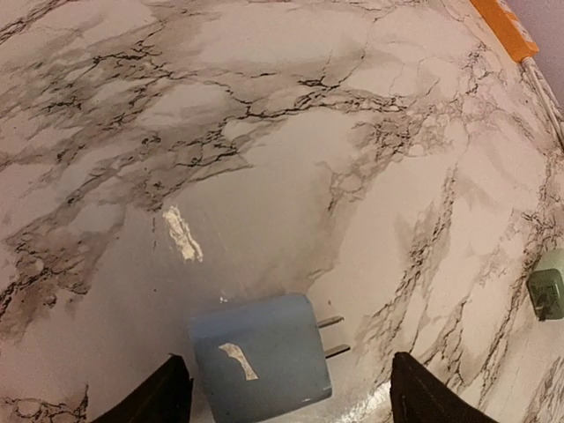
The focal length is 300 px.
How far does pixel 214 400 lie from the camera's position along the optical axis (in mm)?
81

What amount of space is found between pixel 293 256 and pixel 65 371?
0.362ft

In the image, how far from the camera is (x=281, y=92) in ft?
0.467

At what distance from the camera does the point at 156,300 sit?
4.14 inches

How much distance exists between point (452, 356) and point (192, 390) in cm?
13.9

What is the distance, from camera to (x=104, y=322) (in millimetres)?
97

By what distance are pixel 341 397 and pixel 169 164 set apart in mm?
128

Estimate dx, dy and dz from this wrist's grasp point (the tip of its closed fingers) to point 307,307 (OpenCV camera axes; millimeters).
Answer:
(6, -23, 5)

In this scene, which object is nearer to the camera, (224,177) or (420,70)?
(224,177)

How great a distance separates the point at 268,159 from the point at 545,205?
10.35 inches

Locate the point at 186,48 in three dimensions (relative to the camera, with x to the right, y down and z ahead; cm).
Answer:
(-5.3, -8.8, 13.2)

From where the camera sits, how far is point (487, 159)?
0.186 m

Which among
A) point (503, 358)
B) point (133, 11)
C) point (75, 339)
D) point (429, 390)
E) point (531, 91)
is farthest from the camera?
point (531, 91)

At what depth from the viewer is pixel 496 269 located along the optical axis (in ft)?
0.543

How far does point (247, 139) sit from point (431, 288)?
0.121m

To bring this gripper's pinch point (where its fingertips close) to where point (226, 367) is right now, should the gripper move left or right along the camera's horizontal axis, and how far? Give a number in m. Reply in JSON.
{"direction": "left", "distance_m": 0.020}

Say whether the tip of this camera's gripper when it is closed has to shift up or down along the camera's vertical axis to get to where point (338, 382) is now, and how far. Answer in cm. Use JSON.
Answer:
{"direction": "down", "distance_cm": 2.1}

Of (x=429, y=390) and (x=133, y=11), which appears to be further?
(x=133, y=11)

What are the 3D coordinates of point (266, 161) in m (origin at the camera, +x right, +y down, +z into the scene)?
(-0.009, -0.025, 0.132)

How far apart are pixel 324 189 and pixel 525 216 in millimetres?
187

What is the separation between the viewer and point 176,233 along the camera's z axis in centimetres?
11.3

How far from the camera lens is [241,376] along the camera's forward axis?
85mm

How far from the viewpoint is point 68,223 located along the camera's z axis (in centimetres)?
10.0

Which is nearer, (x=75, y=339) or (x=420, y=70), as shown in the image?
(x=75, y=339)

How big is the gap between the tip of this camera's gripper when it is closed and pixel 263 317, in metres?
0.022

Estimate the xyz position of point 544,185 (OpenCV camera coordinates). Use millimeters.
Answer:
(251, -31, 216)

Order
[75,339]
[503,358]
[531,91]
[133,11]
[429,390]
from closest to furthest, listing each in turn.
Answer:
1. [429,390]
2. [75,339]
3. [133,11]
4. [503,358]
5. [531,91]
